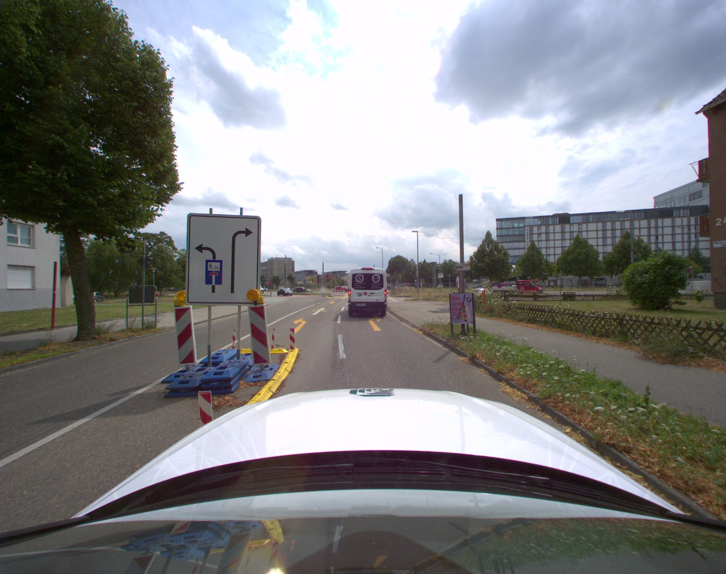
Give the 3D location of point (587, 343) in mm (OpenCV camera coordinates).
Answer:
(5258, 1364, 6508)

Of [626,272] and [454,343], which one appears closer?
[454,343]

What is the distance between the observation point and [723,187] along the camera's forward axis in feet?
40.0

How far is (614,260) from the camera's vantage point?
6243 cm

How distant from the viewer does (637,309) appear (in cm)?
1195

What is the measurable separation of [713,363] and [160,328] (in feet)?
49.6

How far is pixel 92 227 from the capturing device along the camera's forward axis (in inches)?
326

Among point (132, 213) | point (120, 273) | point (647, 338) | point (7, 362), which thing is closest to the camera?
point (647, 338)

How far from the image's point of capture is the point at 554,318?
855 cm

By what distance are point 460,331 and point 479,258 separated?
64233 mm

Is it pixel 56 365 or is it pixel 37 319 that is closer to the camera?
pixel 56 365

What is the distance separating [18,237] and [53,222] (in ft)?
51.5

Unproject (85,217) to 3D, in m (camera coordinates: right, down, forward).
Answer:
(-7.66, -1.80, 7.35)

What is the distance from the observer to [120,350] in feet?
24.6

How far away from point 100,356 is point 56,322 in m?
8.10

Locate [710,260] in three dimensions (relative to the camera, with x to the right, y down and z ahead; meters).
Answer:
(15.89, -1.12, 12.60)

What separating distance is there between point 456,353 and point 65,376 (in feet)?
25.8

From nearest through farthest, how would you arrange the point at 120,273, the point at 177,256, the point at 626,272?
the point at 626,272 < the point at 120,273 < the point at 177,256

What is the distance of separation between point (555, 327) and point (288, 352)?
7.90 metres

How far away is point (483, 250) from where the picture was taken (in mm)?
66559

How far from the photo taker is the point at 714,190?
1248 cm

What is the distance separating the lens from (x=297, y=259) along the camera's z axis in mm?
5096

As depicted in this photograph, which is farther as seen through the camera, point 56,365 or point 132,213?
point 132,213
